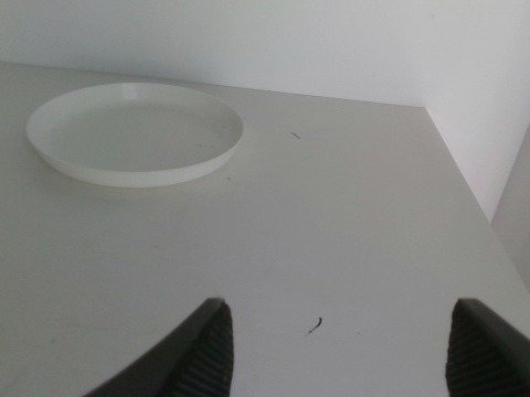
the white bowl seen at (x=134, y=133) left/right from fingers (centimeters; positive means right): -18.6
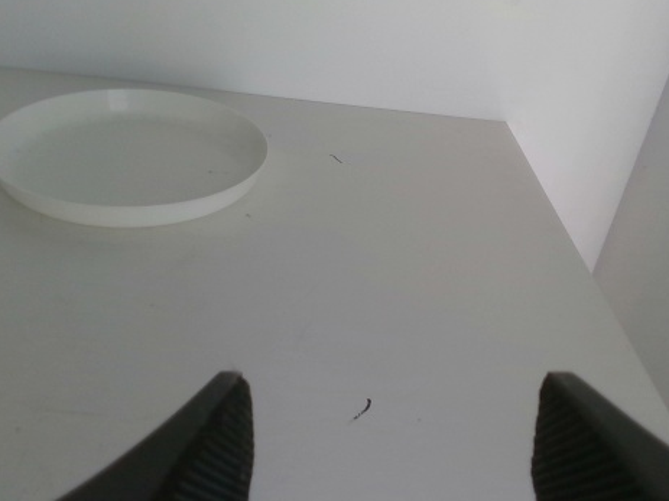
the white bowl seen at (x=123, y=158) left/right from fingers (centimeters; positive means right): -18.5
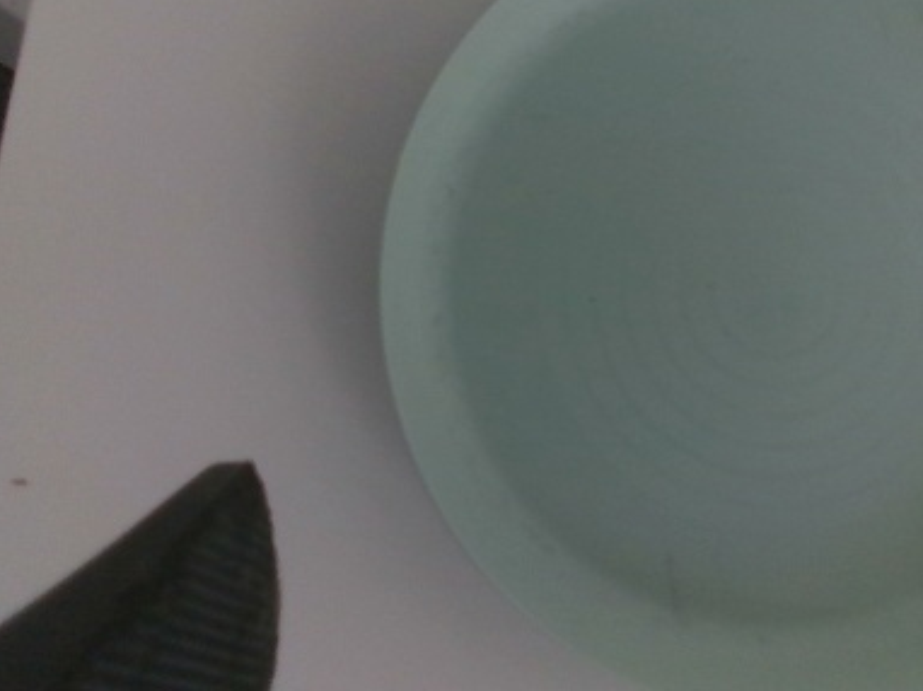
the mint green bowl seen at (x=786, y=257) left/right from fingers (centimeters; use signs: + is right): 4.8
